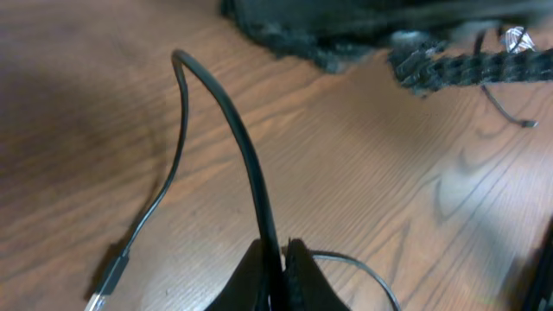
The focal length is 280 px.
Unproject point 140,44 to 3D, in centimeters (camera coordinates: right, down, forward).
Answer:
(-12.9, -10.4, 25.9)

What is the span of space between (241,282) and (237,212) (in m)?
0.195

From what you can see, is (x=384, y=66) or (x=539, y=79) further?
(x=384, y=66)

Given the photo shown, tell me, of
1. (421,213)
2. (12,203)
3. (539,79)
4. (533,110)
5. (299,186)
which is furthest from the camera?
(533,110)

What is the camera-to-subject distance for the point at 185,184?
24.4 cm

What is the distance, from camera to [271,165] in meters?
0.281

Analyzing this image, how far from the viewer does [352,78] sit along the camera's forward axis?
1.163 feet

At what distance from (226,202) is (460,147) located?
349 mm

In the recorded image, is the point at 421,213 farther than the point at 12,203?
Yes

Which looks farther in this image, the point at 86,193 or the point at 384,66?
the point at 384,66

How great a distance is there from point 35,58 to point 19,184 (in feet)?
0.335

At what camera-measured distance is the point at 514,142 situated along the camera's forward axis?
46.5cm

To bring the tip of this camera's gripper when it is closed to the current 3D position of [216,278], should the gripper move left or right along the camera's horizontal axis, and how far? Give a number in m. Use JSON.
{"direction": "left", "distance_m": 0.051}

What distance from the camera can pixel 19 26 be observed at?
8.83 inches

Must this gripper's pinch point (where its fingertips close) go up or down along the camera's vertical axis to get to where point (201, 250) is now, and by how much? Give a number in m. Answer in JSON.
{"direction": "down", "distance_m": 0.046}

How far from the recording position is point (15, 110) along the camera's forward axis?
0.209m

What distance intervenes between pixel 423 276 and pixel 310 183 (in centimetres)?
17.6

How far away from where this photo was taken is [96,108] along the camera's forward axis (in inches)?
9.10

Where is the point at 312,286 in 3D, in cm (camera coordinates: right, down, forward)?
(0.8, 2.9, 6.3)

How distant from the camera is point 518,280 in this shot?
384 mm

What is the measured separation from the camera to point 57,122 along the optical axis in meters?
0.218

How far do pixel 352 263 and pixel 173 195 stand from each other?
0.625 feet

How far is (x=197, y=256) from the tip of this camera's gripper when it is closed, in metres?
0.162

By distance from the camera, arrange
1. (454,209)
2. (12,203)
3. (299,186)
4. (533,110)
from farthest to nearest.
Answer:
(533,110), (454,209), (299,186), (12,203)

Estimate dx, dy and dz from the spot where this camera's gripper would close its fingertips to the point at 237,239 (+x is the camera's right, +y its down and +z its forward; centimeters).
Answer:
(-3.6, 4.1, 15.5)

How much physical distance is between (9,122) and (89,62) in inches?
2.90

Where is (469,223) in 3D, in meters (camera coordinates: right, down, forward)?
(0.256, 0.090, 0.373)
